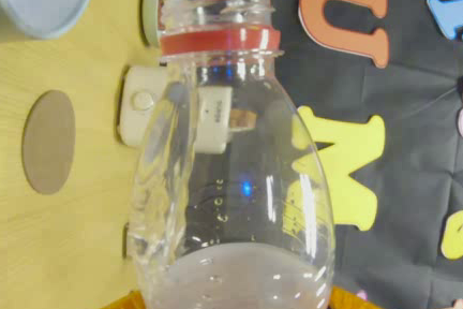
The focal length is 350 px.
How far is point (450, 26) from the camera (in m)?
1.040
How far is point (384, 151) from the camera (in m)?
0.971
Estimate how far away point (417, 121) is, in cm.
100.0
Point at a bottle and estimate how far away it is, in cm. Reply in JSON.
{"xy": [233, 201], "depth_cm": 8.6}
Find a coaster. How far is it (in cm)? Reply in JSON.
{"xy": [48, 142], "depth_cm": 28.8}
